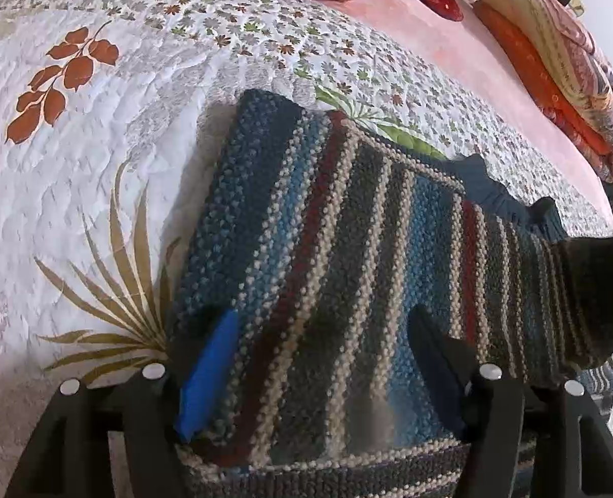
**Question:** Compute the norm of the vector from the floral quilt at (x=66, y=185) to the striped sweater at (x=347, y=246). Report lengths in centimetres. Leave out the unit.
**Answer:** 14.3

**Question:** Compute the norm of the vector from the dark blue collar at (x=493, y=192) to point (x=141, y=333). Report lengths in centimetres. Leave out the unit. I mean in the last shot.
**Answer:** 27.3

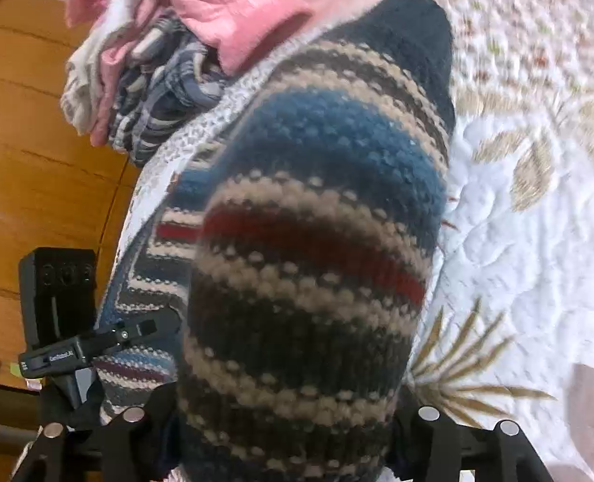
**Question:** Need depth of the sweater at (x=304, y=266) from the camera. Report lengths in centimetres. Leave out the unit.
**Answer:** 6.5

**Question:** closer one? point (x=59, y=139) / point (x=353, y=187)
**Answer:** point (x=353, y=187)

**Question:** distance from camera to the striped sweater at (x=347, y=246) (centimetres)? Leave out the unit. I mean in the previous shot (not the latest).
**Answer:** 15.2

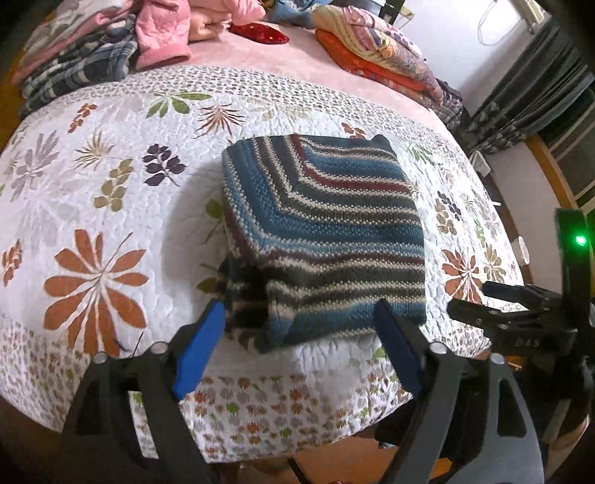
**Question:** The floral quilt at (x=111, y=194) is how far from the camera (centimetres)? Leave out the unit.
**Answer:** 22.7

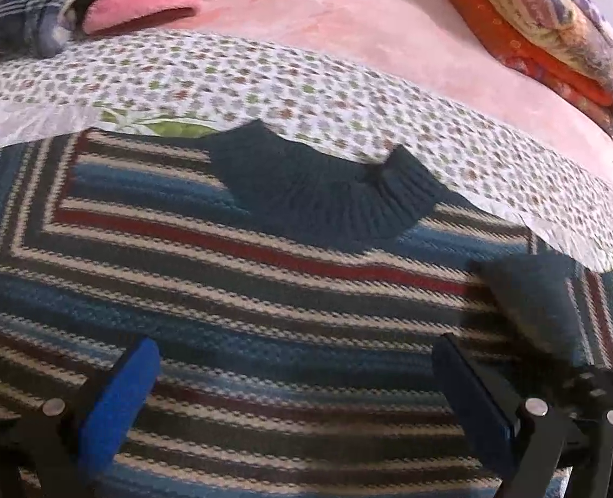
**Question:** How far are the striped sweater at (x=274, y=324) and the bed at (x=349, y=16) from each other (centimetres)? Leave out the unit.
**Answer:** 48.3

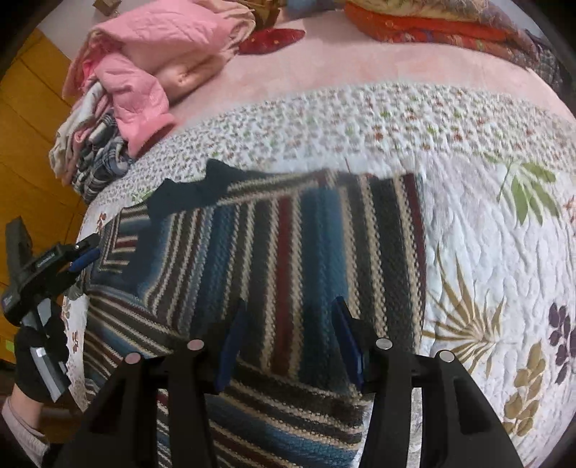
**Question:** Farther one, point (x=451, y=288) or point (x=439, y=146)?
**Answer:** point (x=439, y=146)

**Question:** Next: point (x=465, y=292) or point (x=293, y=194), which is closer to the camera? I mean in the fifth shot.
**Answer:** point (x=465, y=292)

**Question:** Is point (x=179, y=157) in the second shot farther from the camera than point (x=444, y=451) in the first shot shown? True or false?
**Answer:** true

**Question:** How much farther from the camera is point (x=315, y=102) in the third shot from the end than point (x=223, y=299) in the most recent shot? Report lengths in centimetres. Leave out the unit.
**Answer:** 26.8

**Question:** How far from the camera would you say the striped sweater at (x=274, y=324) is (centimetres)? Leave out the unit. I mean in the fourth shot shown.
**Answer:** 19.7

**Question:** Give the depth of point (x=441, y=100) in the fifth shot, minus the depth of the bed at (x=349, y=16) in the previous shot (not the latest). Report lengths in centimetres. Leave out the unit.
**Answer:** -23.4

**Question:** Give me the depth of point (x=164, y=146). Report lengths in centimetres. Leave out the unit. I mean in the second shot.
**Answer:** 51.9

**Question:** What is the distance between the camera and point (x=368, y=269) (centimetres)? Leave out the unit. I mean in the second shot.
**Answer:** 6.8

